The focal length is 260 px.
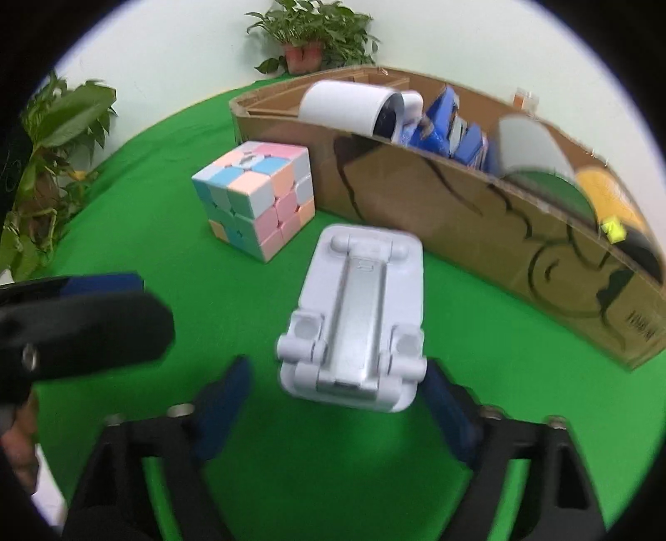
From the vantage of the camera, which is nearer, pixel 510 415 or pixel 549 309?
pixel 510 415

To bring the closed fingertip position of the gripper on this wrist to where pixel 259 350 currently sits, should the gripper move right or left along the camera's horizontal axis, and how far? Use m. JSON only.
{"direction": "left", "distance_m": 0.043}

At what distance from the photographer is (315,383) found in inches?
4.12

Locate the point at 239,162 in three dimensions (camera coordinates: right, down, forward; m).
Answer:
(-0.064, -0.085, 0.149)

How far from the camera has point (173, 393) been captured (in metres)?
0.12

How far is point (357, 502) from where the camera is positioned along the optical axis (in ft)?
0.29

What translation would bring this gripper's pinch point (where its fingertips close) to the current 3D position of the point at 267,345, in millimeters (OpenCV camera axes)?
(-39, -5, 8)

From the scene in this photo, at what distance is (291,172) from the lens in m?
0.15

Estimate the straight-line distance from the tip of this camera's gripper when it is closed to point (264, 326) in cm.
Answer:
4.7

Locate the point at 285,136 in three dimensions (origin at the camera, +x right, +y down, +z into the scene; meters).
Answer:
(-0.035, -0.109, 0.159)

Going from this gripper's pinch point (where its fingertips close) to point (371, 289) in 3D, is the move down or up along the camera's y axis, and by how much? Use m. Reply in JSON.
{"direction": "up", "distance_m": 0.036}

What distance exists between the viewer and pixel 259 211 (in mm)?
141

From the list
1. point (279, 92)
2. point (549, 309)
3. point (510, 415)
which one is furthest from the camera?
point (279, 92)

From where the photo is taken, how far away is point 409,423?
0.11m

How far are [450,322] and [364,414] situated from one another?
76mm

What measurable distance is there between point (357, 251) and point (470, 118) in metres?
0.42

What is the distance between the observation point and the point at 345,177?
16.1cm

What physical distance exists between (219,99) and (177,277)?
74.8cm

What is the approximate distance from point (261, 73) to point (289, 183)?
1000 mm

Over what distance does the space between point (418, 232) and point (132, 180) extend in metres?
0.41

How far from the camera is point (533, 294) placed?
0.467ft

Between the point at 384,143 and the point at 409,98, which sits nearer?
the point at 384,143

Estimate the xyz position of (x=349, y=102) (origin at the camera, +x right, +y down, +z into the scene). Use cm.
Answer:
(0.9, -11.9, 13.3)

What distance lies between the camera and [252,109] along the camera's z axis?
0.603 ft

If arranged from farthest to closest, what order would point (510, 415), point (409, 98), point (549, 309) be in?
point (409, 98), point (549, 309), point (510, 415)

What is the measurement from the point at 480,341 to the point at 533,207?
8.5 centimetres

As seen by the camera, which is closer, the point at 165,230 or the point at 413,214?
the point at 413,214
